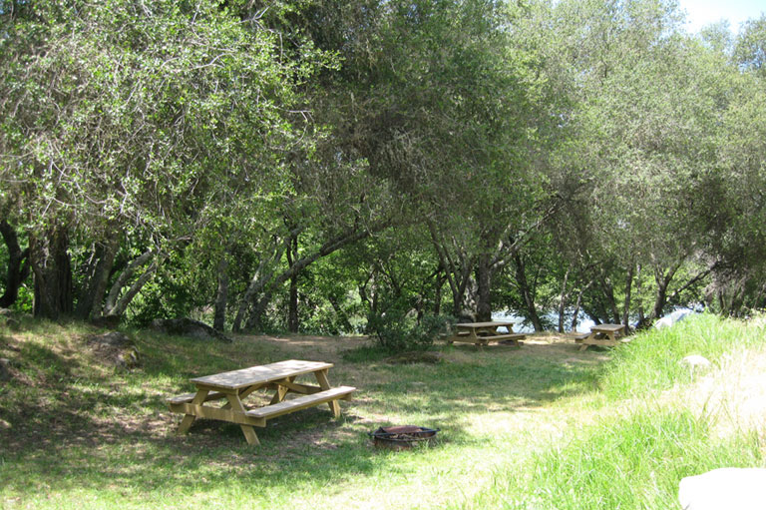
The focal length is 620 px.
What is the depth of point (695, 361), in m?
6.65
